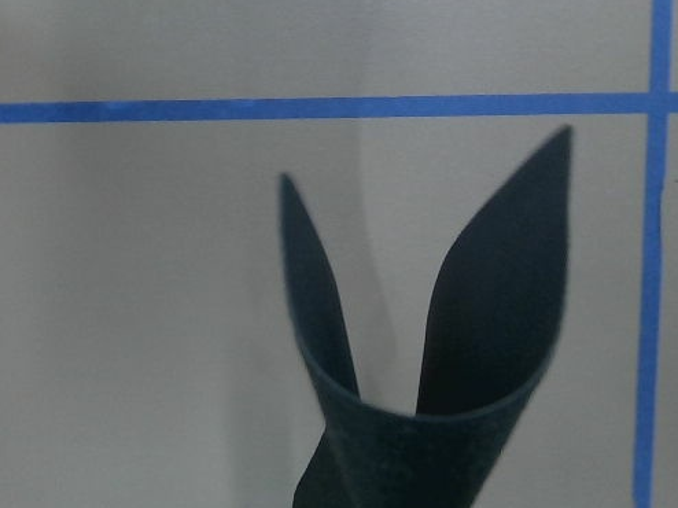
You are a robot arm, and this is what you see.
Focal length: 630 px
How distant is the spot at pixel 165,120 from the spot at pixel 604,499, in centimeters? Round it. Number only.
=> 30
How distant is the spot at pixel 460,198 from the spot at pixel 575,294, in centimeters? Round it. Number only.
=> 8
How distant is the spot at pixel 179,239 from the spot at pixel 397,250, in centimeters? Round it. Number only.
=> 11
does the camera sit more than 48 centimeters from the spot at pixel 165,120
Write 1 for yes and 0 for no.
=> 0
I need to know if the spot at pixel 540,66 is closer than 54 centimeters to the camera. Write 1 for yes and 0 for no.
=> 1
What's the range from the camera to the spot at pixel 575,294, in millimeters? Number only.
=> 317
